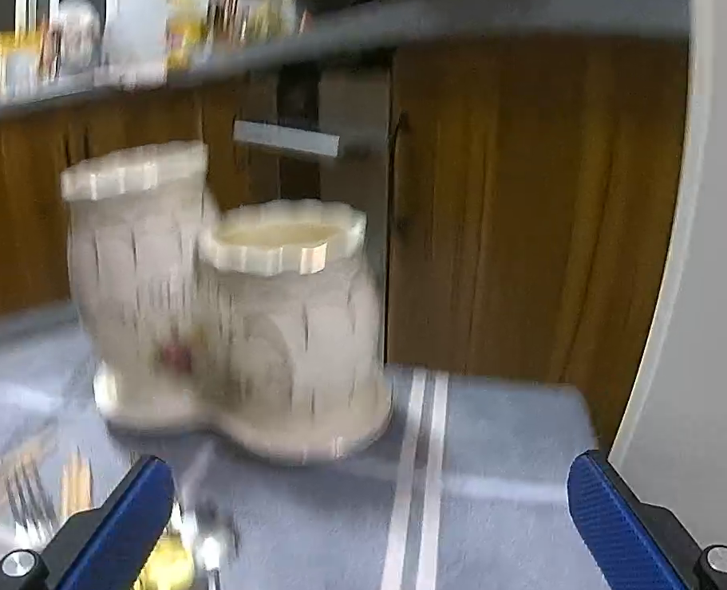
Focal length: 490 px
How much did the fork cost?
I can't tell what the fork cost from a photo.
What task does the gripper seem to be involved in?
Possibly sorting utensils on a table
From where the camera is, is the cream double ceramic holder at <229, 303> the more distant one compared to pixel <389, 147>? (Y/N)
N.
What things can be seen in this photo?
A cream double holder, a fork and other utensils, a grey cloth with white stripes, wooden cabinets, a counter with assorted items and two blue gripper fingers.
